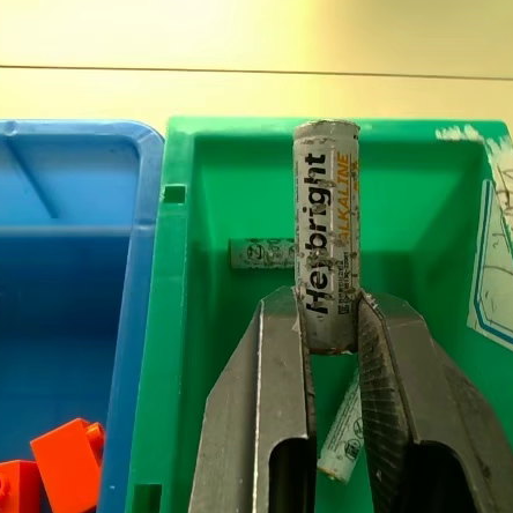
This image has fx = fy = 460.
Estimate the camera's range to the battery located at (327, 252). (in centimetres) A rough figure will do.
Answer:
9 cm.
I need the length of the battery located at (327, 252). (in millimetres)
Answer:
48 mm.
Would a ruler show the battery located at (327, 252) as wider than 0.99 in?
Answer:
No.
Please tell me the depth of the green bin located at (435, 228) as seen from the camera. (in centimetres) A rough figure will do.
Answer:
19 cm.
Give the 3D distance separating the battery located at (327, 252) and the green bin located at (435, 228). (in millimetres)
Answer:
118 mm.
